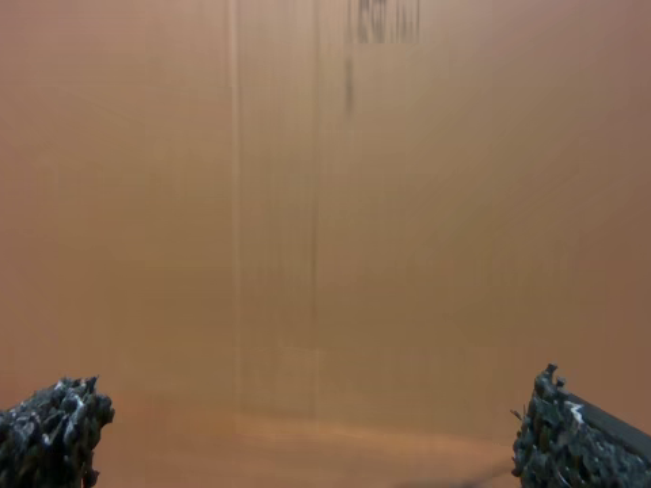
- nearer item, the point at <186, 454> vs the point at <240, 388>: point at <186, 454>
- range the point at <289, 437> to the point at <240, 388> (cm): 13
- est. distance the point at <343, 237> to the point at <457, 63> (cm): 31
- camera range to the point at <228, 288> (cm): 77
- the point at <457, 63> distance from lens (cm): 64
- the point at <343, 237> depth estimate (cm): 72
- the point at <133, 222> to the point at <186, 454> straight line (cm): 41
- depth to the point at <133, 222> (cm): 79
